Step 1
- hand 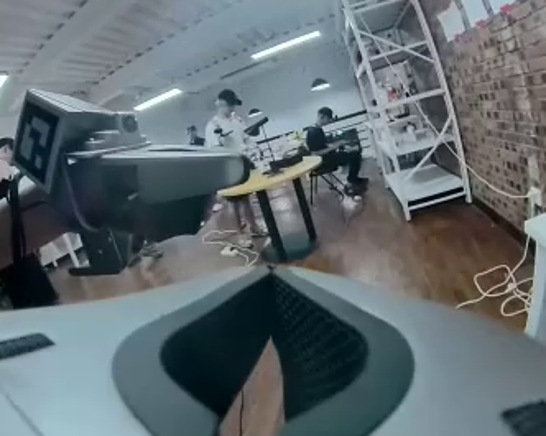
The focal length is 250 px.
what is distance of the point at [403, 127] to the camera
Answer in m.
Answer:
1.93
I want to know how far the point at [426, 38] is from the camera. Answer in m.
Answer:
1.38
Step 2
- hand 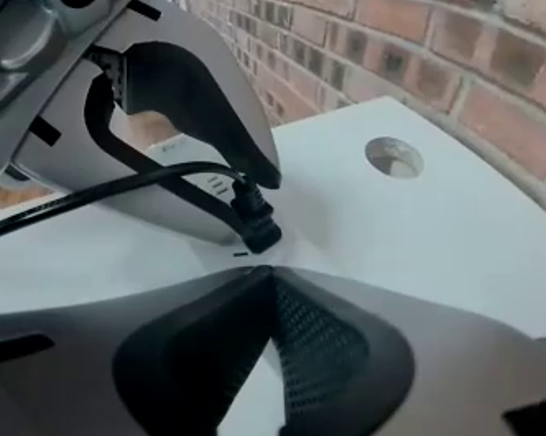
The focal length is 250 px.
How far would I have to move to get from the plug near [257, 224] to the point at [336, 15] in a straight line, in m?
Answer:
0.36
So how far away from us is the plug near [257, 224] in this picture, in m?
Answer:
0.12
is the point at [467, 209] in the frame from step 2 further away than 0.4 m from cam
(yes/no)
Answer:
no
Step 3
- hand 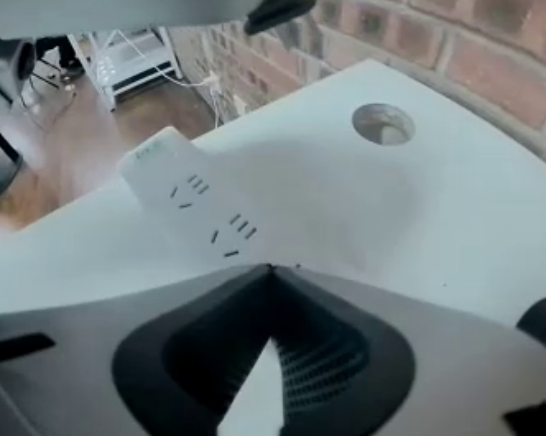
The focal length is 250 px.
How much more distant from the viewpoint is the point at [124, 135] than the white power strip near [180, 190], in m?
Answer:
1.16
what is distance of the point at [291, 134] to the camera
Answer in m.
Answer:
0.20
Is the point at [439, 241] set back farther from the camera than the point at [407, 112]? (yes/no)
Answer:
no
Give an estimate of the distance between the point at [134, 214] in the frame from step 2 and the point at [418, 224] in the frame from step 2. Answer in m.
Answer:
0.18
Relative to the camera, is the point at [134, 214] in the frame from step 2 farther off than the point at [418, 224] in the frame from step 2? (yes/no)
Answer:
no
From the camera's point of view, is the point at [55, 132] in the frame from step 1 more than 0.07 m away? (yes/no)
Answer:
yes
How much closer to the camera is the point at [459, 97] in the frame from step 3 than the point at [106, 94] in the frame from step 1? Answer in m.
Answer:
3.27
